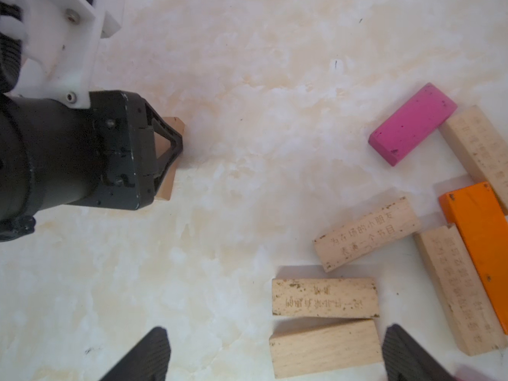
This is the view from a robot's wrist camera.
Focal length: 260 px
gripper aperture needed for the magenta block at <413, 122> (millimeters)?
around 30 millimeters
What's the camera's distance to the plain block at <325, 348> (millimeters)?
around 178 millimeters
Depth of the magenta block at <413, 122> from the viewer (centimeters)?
around 19.8 centimeters
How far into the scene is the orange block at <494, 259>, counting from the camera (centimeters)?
around 16.8 centimeters
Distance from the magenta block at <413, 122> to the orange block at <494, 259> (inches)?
around 4.1 inches
